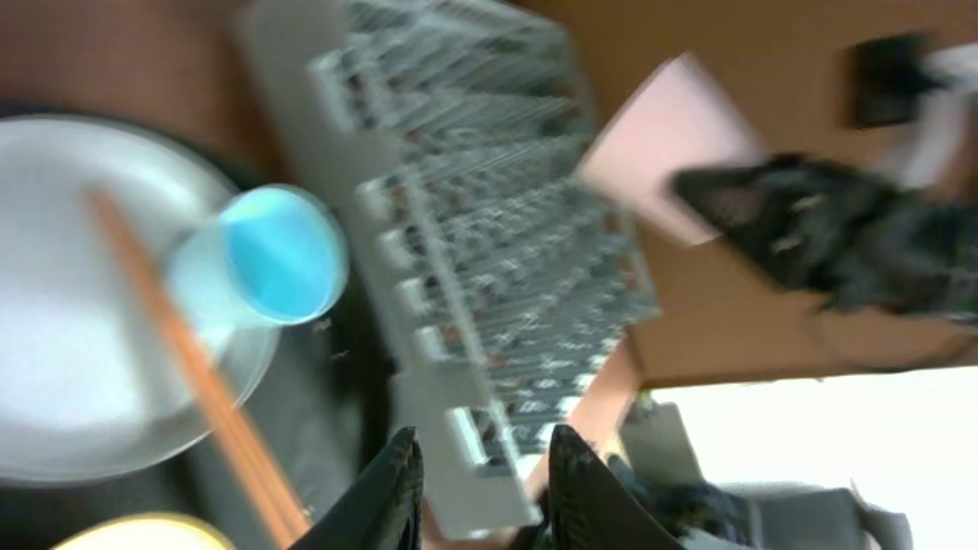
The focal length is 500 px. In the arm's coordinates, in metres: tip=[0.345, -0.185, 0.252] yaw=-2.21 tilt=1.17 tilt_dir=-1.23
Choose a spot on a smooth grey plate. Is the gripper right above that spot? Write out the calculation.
Smooth grey plate: pixel (100, 417)
Going straight down, the gripper lands at: (72, 472)
Gap right in the picture ≈ 0.008 m
Gap up in the picture ≈ 0.027 m
Picture right, in the arm's axes = (cos(yaw), sin(yaw)) = (cos(-2.21), sin(-2.21)) = (-0.597, -0.803)
Picture up, in the arm's axes = (-sin(yaw), cos(yaw)) = (0.803, -0.597)
Move = gap right · picture right + gap up · picture up = 0.008 · (-0.597, -0.803) + 0.027 · (0.803, -0.597) = (0.017, -0.023) m
Target = tip + move = (0.345, -0.185) + (0.017, -0.023) = (0.362, -0.208) m
Distance to move = √(0.017² + (-0.023)²) = 0.029 m
Lined up (within 0.02 m)? 0.029 ≥ 0.02, so no
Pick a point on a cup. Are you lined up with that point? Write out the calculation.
Cup: pixel (260, 268)
Going straight down, the gripper lands at: (72, 472)
Gap right in the picture ≈ 0.057 m
Gap up in the picture ≈ 0.121 m
Picture right, in the arm's axes = (cos(yaw), sin(yaw)) = (cos(-2.21), sin(-2.21)) = (-0.597, -0.803)
Picture up, in the arm's axes = (-sin(yaw), cos(yaw)) = (0.803, -0.597)
Move = gap right · picture right + gap up · picture up = 0.057 · (-0.597, -0.803) + 0.121 · (0.803, -0.597) = (0.063, -0.118) m
Target = tip + move = (0.345, -0.185) + (0.063, -0.118) = (0.408, -0.303) m
Distance to move = √(0.063² + (-0.118)²) = 0.134 m
Lined up (within 0.02 m)? 0.134 ≥ 0.02, so no
